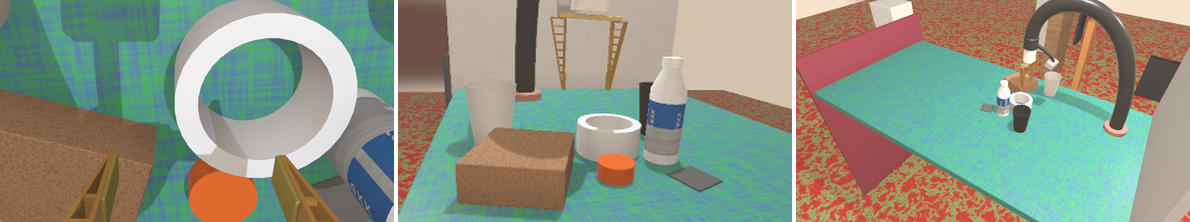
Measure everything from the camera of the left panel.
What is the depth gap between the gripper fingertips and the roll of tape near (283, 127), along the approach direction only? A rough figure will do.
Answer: 79 mm.
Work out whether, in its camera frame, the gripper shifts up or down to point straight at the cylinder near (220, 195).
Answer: Down.
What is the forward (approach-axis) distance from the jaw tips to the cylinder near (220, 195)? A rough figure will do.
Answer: 78 mm.
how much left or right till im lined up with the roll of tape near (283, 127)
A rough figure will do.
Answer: Right by 63 mm.
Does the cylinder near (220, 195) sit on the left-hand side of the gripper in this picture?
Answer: No.
